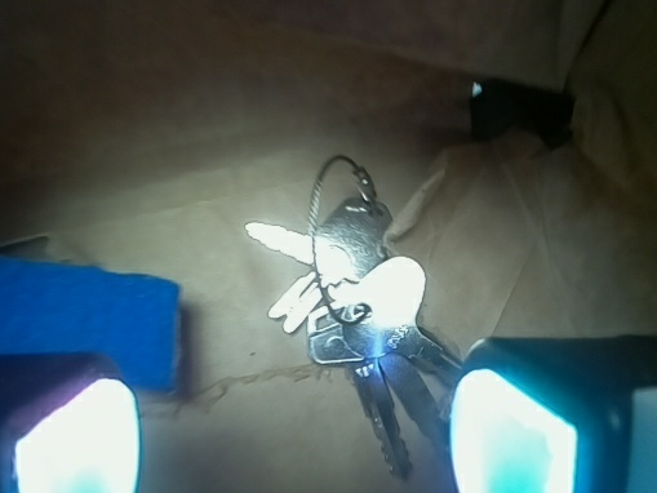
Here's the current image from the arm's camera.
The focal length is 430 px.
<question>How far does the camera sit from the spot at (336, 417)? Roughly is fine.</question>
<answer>0.13m</answer>
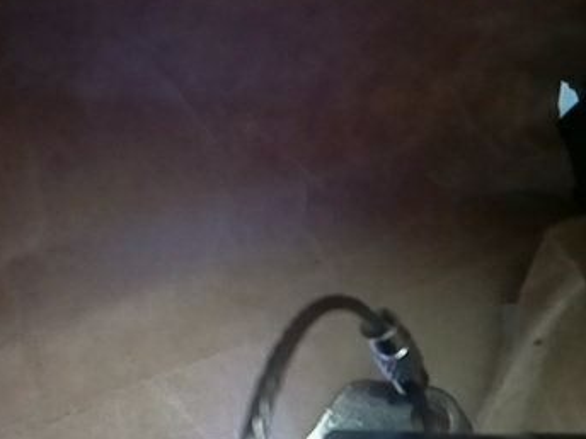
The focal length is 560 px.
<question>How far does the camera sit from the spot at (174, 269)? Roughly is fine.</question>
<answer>0.08m</answer>
